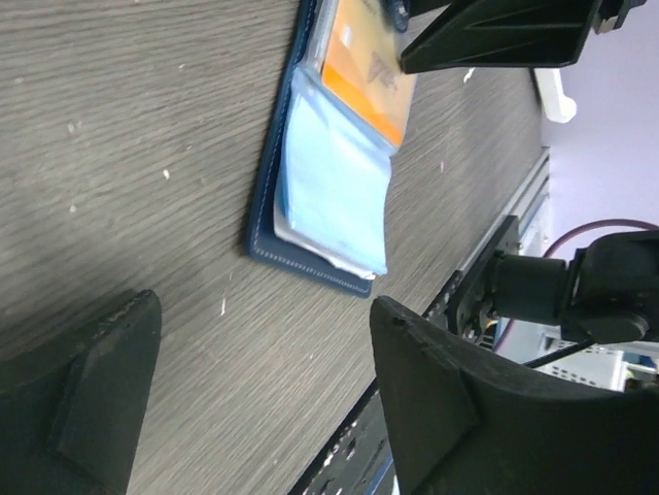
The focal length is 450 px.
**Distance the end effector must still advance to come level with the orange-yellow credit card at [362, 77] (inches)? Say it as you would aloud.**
five inches

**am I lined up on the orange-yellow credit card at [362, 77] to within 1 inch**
no

